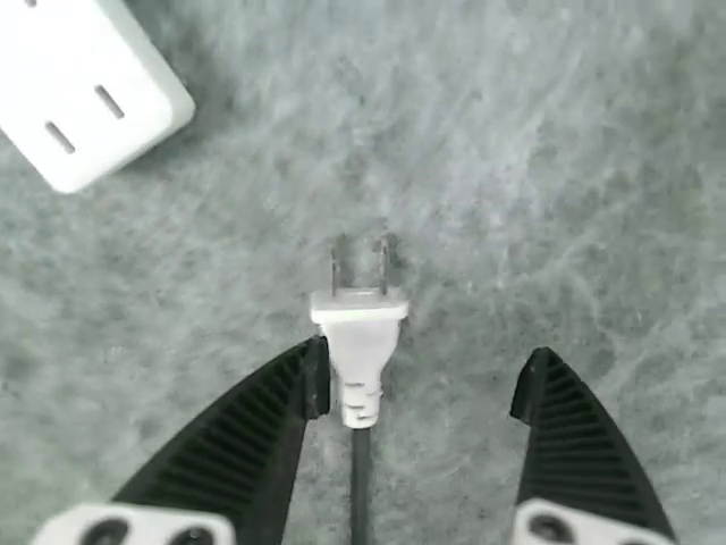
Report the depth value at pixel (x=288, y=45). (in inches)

~4.6 inches.

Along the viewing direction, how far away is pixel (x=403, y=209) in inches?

~5.2 inches.

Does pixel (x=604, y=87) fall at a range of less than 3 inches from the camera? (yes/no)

No.

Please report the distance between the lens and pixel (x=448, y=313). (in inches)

~5.6 inches.

